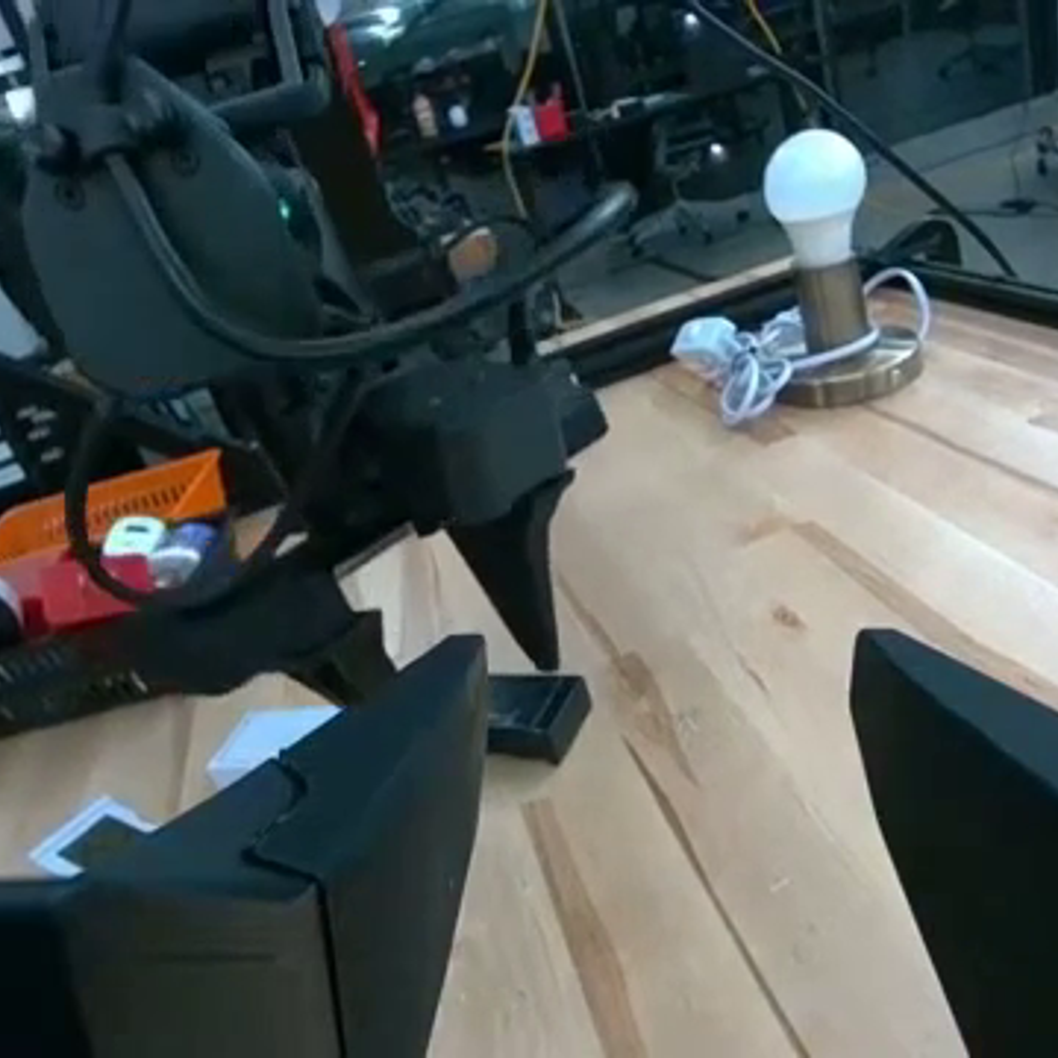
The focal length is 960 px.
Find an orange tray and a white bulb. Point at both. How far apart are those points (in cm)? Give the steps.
Orange tray: at (177, 489), depth ≈ 62.6 cm
White bulb: at (818, 166), depth ≈ 57.5 cm
Difference across the image ≈ 45.0 cm
Depth difference = 62.6 - 57.5 = 5.1 cm
Straight-line distance = sqrt(difference across the image^2 + depth difference^2) = sqrt(45.0^2 + 5.1^2) = 45.3 cm
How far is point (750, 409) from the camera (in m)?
0.593
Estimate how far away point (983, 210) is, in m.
3.986
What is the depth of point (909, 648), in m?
0.098
